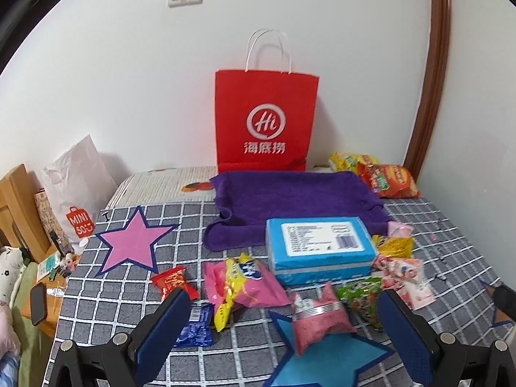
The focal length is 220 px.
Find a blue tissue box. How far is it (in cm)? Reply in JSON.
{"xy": [309, 250], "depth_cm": 30.1}
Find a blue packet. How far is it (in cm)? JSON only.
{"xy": [196, 332], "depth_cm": 22.7}
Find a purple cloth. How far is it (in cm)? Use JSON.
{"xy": [248, 198], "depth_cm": 48.1}
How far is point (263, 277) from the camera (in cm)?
26.3
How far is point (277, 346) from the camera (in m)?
0.241
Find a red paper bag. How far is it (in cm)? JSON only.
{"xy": [265, 110], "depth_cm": 44.0}
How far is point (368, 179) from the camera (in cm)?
54.0
